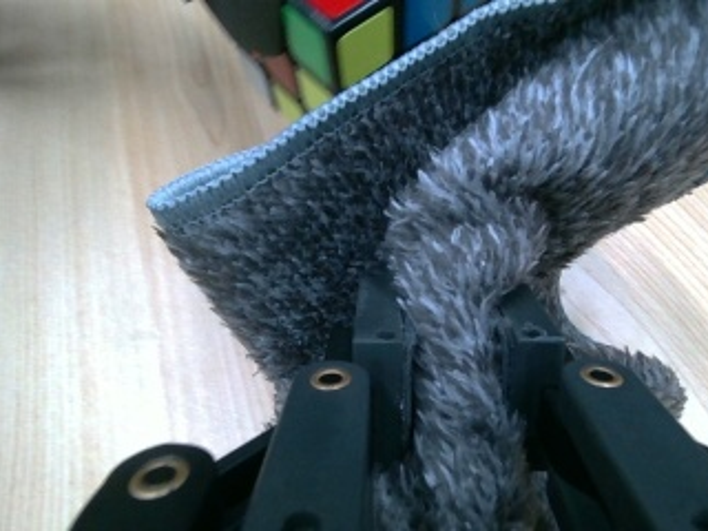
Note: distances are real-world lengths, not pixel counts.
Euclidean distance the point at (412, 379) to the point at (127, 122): 9.2 in.
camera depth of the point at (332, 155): 3.4 in.
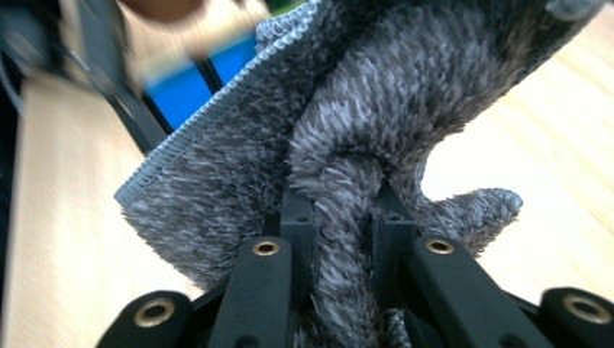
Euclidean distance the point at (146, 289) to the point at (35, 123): 6.2 in.
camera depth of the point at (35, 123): 8.8 in.
